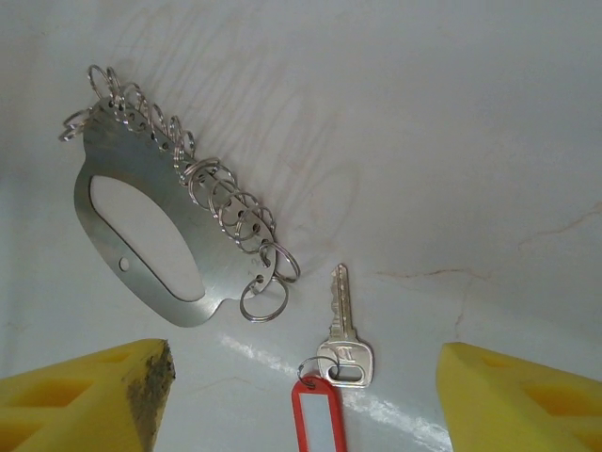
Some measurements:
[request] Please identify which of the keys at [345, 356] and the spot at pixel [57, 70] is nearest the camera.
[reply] keys at [345, 356]
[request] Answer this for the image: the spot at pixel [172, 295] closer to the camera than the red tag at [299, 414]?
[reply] No.
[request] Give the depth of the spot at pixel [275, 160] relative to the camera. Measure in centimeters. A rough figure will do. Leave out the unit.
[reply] 18
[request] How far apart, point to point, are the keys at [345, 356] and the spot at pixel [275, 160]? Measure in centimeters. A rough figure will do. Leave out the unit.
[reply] 9
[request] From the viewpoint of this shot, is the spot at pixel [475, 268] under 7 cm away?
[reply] No.
